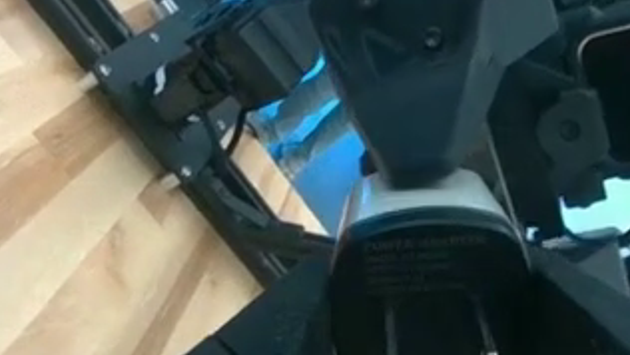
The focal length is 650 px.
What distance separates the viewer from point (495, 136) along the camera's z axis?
0.185 m

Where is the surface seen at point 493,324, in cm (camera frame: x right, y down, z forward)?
(2.7, 2.2, 9.5)

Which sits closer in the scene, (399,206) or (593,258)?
(399,206)

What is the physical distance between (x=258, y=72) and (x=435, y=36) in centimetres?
38.2

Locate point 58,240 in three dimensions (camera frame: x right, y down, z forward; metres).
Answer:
(-0.170, 0.042, 0.448)

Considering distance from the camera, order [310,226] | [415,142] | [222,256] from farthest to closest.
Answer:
[310,226] → [222,256] → [415,142]

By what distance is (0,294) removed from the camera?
0.393 m

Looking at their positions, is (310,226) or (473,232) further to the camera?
(310,226)

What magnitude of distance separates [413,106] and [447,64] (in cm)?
1.6

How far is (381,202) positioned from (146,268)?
43.2 centimetres

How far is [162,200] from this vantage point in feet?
1.849

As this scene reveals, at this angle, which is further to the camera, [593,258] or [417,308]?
[593,258]

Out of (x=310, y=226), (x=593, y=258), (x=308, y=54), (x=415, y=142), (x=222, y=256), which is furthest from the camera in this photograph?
(x=310, y=226)

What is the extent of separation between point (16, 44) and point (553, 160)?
446 millimetres

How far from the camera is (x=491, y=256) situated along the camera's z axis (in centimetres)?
9.3

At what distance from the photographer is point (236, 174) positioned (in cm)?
64.3

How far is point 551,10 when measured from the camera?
15.2 centimetres

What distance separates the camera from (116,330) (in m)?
0.453

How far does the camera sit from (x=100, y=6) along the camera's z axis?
58.5cm

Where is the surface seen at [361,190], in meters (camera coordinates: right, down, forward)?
(0.008, 0.002, 0.113)

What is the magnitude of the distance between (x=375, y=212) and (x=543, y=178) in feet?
0.340

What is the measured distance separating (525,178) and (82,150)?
40.4cm

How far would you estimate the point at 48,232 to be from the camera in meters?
0.445
